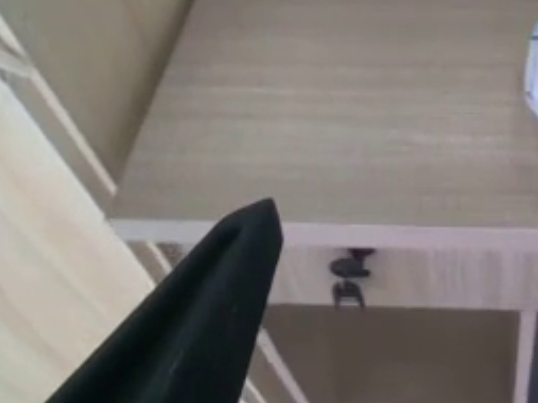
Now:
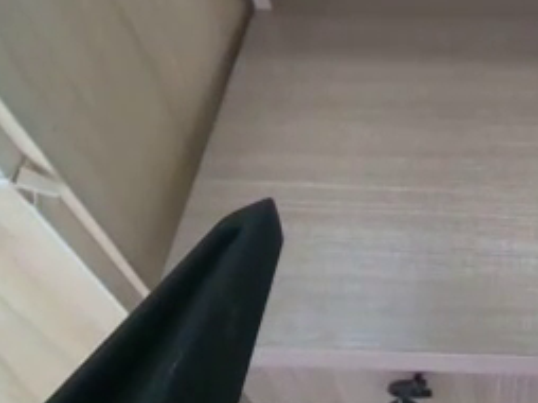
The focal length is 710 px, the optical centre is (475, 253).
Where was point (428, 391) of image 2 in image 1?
[367, 271]
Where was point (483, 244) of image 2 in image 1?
[417, 138]
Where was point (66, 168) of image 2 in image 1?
[36, 54]
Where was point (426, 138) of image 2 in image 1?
[370, 52]
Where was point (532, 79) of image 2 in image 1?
[470, 3]
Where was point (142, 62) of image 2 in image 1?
out of view
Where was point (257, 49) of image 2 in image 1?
out of view
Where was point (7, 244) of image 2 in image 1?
out of view
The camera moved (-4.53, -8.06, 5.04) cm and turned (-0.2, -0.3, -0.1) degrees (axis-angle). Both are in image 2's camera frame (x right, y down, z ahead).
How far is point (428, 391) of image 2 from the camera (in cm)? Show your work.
Match in image 1: (367, 271)
Lens distortion: small
With the camera's turn undone = (367, 271) rotated by (0.2, 0.3, 0.1) degrees = (371, 268)
Parallax in y = 268 - 391 = -123 px
Pixels from centre = 268 - 253 = 15 px
Depth = (focal length * move down - pixels from centre * move ahead) / parallax = (710 * (-8.06) - 15 * 5.04) / (-123) = (-5722.6 - 75.6) / (-123) = -5798.2 / (-123) = 47.1 cm
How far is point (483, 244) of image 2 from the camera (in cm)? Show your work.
Match in image 1: (417, 138)
Lens distortion: small
With the camera's turn undone = (417, 138) rotated by (0.2, 0.3, 0.1) degrees = (421, 135)
Parallax in y = 135 - 244 = -109 px
Pixels from centre = 135 - 253 = -118 px
Depth = (focal length * move down - pixels from centre * move ahead) / parallax = (710 * (-8.06) - (-118) * 5.04) / (-109) = (-5722.6 - (-594.72)) / (-109) = -5127.88 / (-109) = 47.0 cm
